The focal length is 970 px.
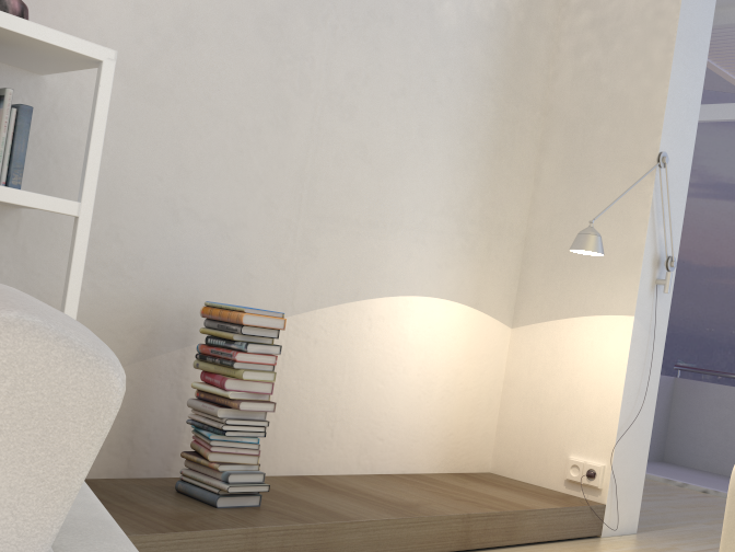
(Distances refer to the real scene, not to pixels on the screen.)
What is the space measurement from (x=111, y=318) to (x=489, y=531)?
70.1 inches

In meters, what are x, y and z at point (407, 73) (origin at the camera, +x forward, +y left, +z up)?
(4.48, -0.18, 0.92)

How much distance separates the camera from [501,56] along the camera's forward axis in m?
4.96

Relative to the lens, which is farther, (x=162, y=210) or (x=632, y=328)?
(x=632, y=328)

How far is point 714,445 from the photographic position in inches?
320

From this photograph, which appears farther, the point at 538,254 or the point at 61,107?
the point at 538,254

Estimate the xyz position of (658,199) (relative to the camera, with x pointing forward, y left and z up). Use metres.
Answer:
(4.79, -1.43, 0.37)

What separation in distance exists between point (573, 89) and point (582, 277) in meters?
1.01

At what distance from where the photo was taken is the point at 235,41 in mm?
3778

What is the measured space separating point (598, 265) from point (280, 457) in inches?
75.3

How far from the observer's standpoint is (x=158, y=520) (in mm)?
2997

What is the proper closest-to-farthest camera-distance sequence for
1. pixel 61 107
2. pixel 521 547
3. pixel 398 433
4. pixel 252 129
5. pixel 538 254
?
pixel 61 107 → pixel 252 129 → pixel 521 547 → pixel 398 433 → pixel 538 254

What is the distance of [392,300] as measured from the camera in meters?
4.52

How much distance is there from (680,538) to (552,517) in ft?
3.45

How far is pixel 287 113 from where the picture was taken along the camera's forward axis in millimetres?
3987

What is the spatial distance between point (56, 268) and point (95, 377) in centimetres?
247

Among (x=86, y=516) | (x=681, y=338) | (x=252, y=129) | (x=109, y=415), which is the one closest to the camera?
(x=109, y=415)

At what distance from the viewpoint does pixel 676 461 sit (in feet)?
27.3

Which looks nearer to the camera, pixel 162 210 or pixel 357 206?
pixel 162 210

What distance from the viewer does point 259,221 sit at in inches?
155

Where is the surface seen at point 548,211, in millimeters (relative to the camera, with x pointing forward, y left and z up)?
(5151, -958, 338)

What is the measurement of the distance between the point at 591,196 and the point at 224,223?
2081 millimetres

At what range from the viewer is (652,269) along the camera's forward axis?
4.81 meters
